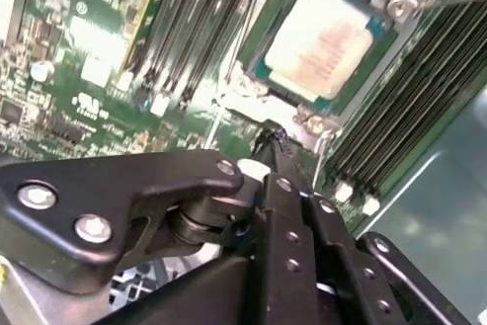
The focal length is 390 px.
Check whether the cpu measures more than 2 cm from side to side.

yes

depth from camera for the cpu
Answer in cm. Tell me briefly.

Roughly 19.5 cm.

